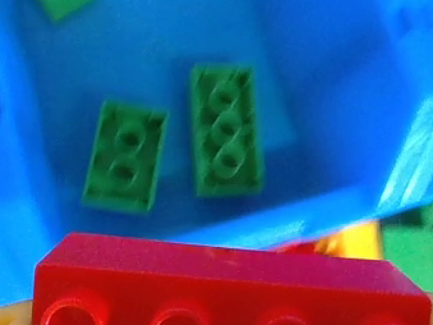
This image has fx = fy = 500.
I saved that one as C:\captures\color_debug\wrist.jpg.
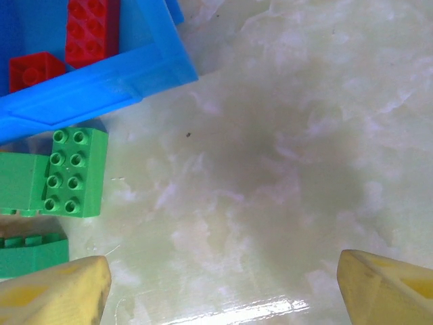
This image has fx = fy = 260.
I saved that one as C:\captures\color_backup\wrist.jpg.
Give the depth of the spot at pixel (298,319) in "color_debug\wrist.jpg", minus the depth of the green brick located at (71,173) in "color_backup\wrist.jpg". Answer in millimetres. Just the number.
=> -108
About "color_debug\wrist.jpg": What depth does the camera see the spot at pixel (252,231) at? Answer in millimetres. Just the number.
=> 210
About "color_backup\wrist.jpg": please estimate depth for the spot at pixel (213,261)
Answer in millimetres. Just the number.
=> 182
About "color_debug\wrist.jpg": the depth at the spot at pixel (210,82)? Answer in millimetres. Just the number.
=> 254
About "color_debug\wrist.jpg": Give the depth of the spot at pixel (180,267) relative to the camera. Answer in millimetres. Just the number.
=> 78
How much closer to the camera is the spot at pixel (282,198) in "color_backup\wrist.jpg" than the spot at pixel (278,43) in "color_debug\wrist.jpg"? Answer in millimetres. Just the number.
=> 95
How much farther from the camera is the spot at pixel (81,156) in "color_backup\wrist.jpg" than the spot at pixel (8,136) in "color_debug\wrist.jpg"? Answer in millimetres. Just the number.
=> 37
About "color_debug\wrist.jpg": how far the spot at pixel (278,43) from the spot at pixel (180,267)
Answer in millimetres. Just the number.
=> 217
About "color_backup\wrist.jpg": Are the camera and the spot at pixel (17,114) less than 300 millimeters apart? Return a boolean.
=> true
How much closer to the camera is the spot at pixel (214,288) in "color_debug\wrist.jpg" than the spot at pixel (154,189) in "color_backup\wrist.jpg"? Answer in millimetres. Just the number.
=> 118
